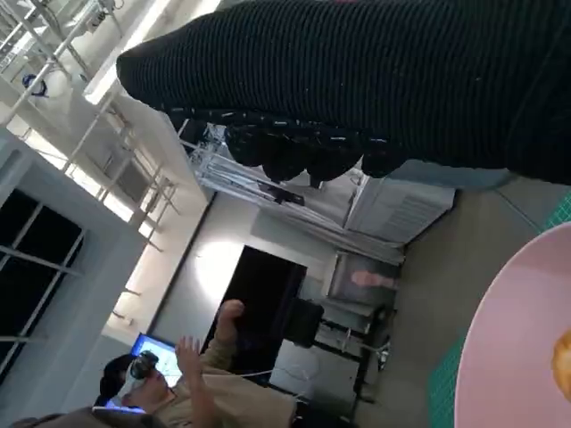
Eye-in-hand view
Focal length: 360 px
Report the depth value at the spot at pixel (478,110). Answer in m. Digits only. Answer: 0.068
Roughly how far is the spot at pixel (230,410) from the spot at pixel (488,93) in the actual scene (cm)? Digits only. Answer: 139.2
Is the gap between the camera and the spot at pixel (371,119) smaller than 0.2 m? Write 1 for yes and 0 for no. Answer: 1
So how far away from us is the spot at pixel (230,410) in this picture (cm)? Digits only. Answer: 124.2
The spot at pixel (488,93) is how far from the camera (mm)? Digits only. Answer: 66
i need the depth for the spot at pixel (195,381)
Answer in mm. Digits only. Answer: 1185
